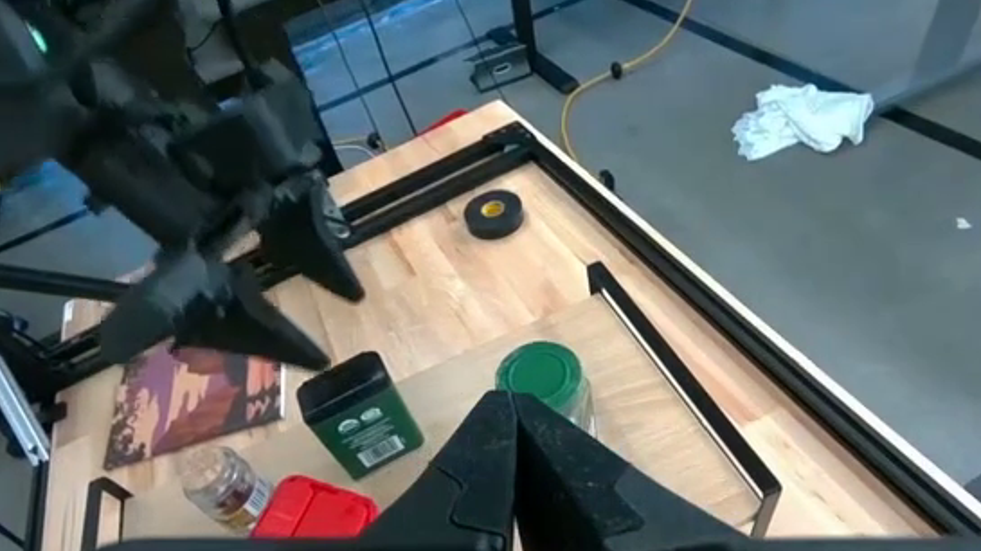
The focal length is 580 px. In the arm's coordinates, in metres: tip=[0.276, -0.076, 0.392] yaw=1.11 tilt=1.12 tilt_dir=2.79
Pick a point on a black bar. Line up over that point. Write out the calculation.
Black bar: pixel (603, 285)
Going straight down, the gripper lands: below the picture
Gap right in the picture ≈ 0.048 m
Gap up in the picture ≈ 0.265 m
Picture right, in the arm's axes = (cos(yaw), sin(yaw)) = (cos(1.11), sin(1.11)) = (0.445, 0.896)
Picture up, in the arm's axes = (-sin(yaw), cos(yaw)) = (-0.896, 0.445)
Move = gap right * picture right + gap up * picture up = 0.048 * (0.445, 0.896) + 0.265 * (-0.896, 0.445) = (-0.216, 0.161) m
New position = tip + move = (0.276, -0.076) + (-0.216, 0.161) = (0.060, 0.085) m
Distance to move = sqrt((-0.216)^2 + 0.161^2) = 0.269 m
Lined up to begin with (within 0.02 m)? 0.269 >= 0.02, so no
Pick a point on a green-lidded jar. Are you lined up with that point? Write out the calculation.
Green-lidded jar: pixel (540, 368)
Going straight down, the gripper lands: below the picture
Gap right in the picture ≈ -0.003 m
Gap up in the picture ≈ 0.125 m
Picture right, in the arm's axes = (cos(yaw), sin(yaw)) = (cos(1.11), sin(1.11)) = (0.445, 0.896)
Picture up, in the arm's axes = (-sin(yaw), cos(yaw)) = (-0.896, 0.445)
Move = gap right * picture right + gap up * picture up = -0.003 * (0.445, 0.896) + 0.125 * (-0.896, 0.445) = (-0.113, 0.053) m
New position = tip + move = (0.276, -0.076) + (-0.113, 0.053) = (0.163, -0.023) m
Distance to move = sqrt((-0.113)^2 + 0.053^2) = 0.125 m
Lined up (within 0.02 m)? 0.125 >= 0.02, so no
